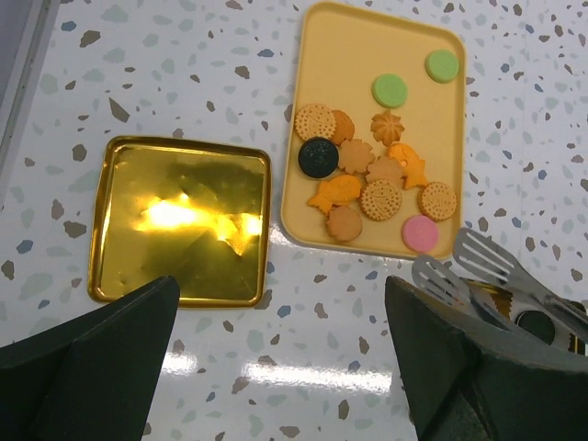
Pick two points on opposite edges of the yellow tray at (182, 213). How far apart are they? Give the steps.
True size ≈ 17.8 cm
Edges: (95, 217), (267, 228)
Apparent size = √((267 - 95)² + (228 - 217)²) = 172 px
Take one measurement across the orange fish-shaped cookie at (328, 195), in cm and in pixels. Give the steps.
True size ≈ 6.3 cm
Edges: (308, 205), (359, 180)
Apparent size = √((359 - 308)² + (205 - 180)²) = 57 px
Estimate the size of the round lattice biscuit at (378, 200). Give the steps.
True size ≈ 4.8 cm
Edges: (365, 214), (394, 185)
Apparent size = √((394 - 365)² + (214 - 185)²) = 41 px
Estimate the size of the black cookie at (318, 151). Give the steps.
True size ≈ 4.5 cm
Edges: (318, 137), (318, 177)
Apparent size = 177 - 137 = 40 px
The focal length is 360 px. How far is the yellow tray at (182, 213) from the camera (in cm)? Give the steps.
Depth = focal length × true size / apparent size = 360 × 17.8 / 172 = 37.3 cm
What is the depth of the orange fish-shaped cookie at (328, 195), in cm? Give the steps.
Depth = focal length × true size / apparent size = 360 × 6.3 / 57 = 39.8 cm
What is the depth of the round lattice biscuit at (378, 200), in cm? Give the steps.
Depth = focal length × true size / apparent size = 360 × 4.8 / 41 = 42.1 cm
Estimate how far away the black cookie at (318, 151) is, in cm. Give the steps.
Depth = focal length × true size / apparent size = 360 × 4.5 / 40 = 40.5 cm
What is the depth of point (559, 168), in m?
0.49
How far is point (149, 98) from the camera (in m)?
0.40
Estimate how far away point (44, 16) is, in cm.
39.2
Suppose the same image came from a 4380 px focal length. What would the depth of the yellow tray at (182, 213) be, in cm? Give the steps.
Depth = focal length × true size / apparent size = 4380 × 17.8 / 172 = 453.3 cm
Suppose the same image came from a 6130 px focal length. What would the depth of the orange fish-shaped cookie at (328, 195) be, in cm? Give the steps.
Depth = focal length × true size / apparent size = 6130 × 6.3 / 57 = 677.5 cm
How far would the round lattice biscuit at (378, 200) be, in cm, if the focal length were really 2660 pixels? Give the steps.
Depth = focal length × true size / apparent size = 2660 × 4.8 / 41 = 311.4 cm
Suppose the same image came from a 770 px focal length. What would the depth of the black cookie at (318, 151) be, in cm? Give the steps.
Depth = focal length × true size / apparent size = 770 × 4.5 / 40 = 86.6 cm
